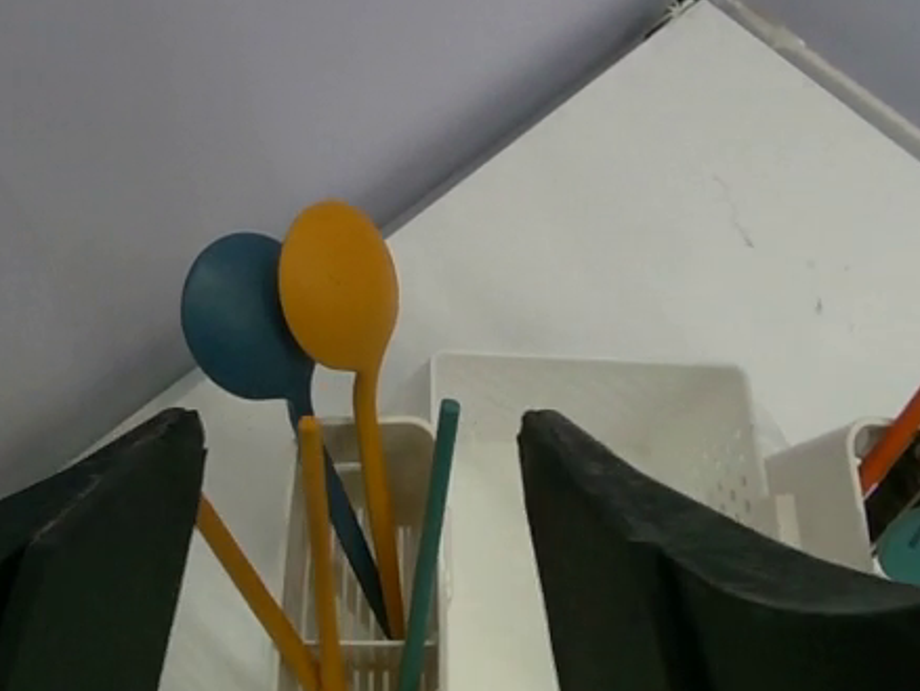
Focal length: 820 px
Prompt: Given that the teal stick at (427, 563) won't move, must the blue spoon at (236, 328) go left or right to reach it?
Response: right

Prompt: To avoid the orange utensil at (309, 433), does the gripper go right or left?
Response: right

Prompt: To move the teal stick at (427, 563) onto the spot where the orange spoon at (337, 271) is, which way and how far in camera left/right, up/down and forward/back? Give it in millimetres. A rough figure will do. Positive means left and down and forward.
Response: (23, -73, -1)

Prompt: Looking at the frame, which way is the orange utensil at (309, 433) from the orange spoon at (337, 271), up or down?
Response: down

